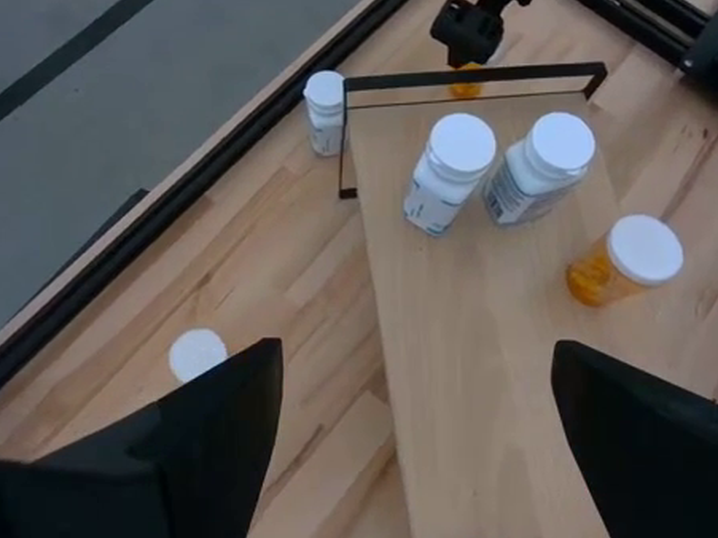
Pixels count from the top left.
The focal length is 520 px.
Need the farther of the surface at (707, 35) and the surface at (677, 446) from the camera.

the surface at (707, 35)

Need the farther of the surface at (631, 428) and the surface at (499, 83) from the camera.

the surface at (499, 83)

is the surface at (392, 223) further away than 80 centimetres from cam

nope

